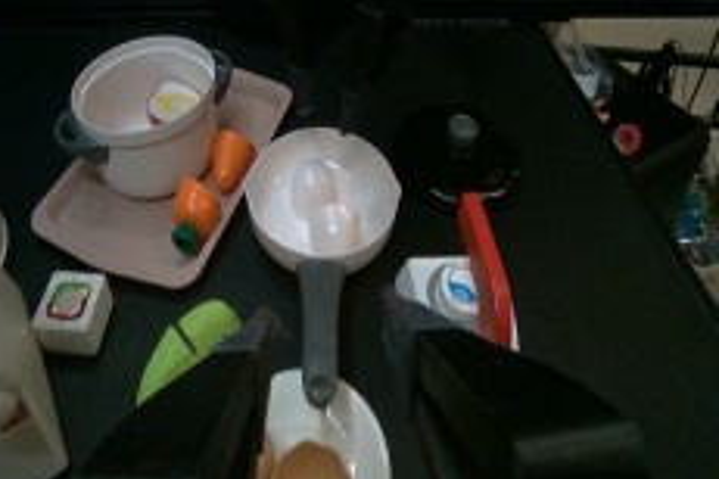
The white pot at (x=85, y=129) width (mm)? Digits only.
118
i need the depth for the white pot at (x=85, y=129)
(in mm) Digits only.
379
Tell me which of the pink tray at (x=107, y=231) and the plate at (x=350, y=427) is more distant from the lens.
pink tray
